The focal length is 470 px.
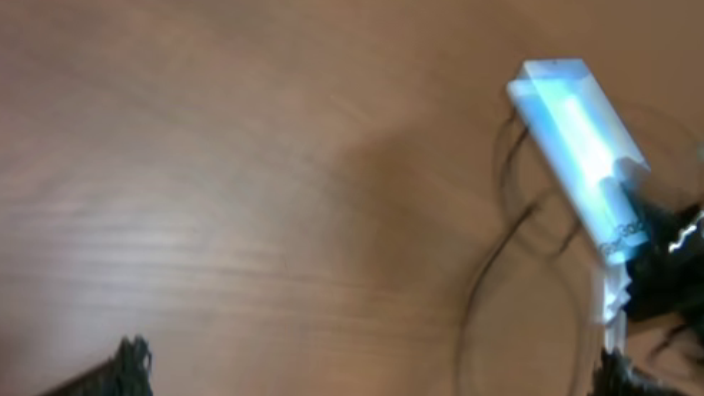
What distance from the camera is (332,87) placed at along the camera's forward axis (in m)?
0.470

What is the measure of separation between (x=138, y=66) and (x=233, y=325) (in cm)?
21.9

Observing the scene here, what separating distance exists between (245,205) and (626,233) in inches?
11.74

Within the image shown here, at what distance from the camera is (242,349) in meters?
0.382

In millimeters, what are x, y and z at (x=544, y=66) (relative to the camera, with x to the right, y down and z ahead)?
(283, -194, 675)

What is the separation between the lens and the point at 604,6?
723 mm

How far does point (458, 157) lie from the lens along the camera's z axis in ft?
1.805

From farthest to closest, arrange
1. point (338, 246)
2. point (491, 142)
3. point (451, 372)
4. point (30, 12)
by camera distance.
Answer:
point (491, 142) > point (451, 372) > point (338, 246) > point (30, 12)

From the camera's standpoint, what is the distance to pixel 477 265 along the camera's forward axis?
21.24 inches

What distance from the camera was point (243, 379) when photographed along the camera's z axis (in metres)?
0.379

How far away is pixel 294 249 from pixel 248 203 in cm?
5.7

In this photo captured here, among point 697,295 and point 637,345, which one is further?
point 637,345

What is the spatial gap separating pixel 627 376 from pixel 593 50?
81.2 centimetres

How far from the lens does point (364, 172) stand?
47.4 centimetres

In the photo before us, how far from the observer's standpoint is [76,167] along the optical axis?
343 mm

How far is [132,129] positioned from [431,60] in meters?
0.339

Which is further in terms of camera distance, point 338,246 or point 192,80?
point 338,246

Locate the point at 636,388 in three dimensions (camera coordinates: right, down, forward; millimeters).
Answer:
(51, 34, 79)

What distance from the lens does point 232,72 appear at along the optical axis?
1.370 ft

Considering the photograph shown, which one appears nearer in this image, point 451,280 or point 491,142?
point 451,280

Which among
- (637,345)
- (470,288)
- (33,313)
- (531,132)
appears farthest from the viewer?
(637,345)

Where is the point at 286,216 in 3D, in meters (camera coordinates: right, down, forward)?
(-0.058, 0.017, 0.422)

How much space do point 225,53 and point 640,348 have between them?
729mm
